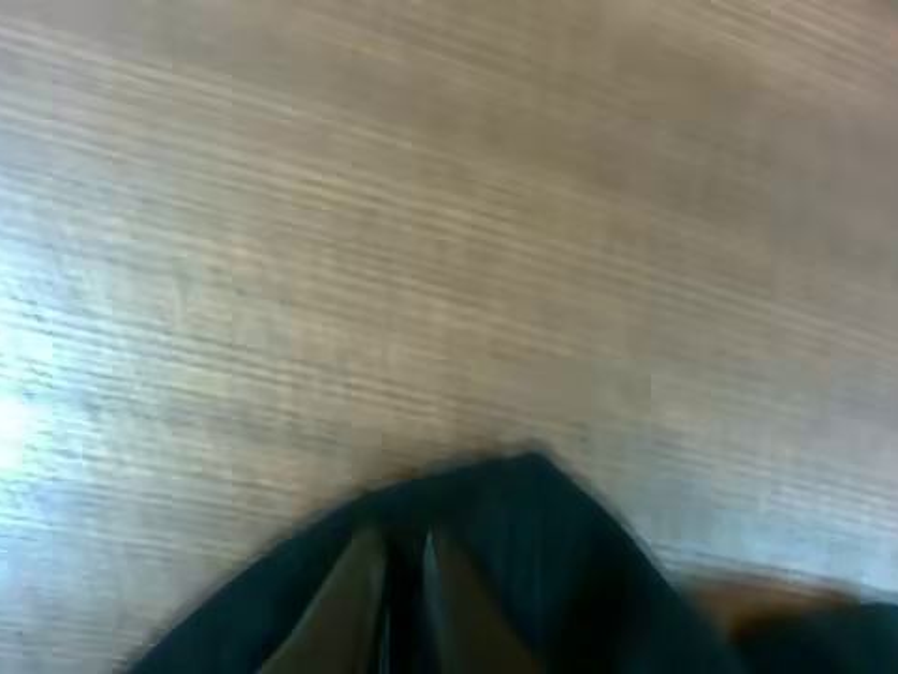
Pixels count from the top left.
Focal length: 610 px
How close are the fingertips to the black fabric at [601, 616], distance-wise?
4.9 cm
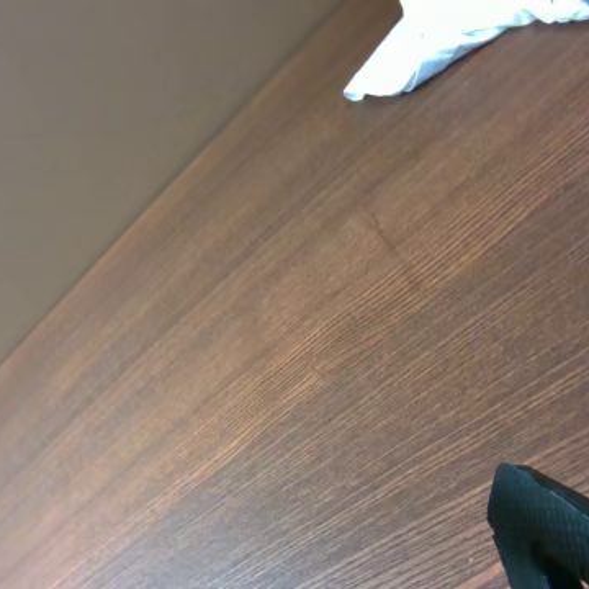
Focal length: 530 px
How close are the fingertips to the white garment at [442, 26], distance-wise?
38.4 cm
